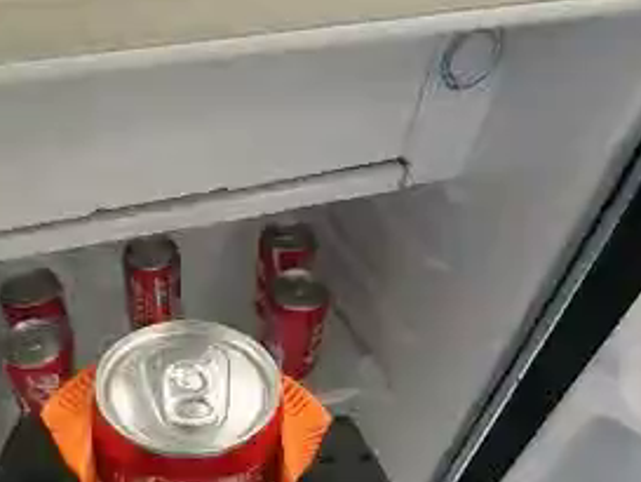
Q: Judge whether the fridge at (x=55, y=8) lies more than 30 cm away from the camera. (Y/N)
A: N
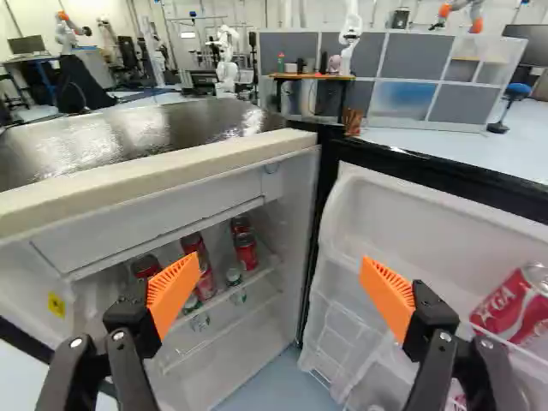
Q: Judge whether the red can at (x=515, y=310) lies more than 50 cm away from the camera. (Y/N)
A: N
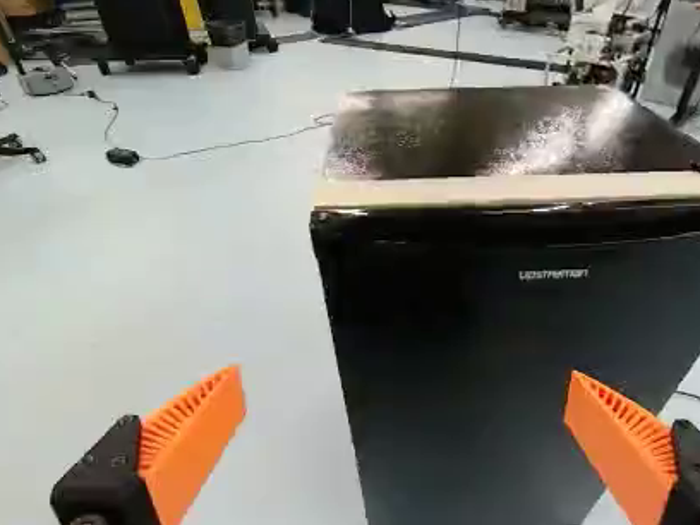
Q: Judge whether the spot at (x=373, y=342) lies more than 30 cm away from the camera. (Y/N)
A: Y
